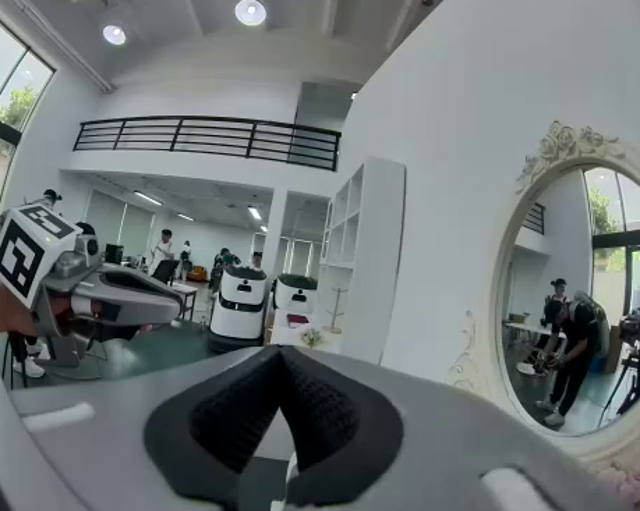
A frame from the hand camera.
From the camera's point of view, is the spot at (342, 210) or the spot at (227, 287) farther away?
Answer: It's the spot at (227, 287).
Depth to the spot at (350, 63), please. (in metres)
Answer: The depth is 2.96 m.
Is distance camera to the spot at (240, 291) smaller than 3 m?
Answer: yes
If you measured from the camera, would the spot at (300, 337) or the spot at (294, 293) be closer?
Answer: The spot at (300, 337) is nearer.
What's the camera's distance to the spot at (417, 368)? (in metres)
Answer: Roughly 0.79 m.
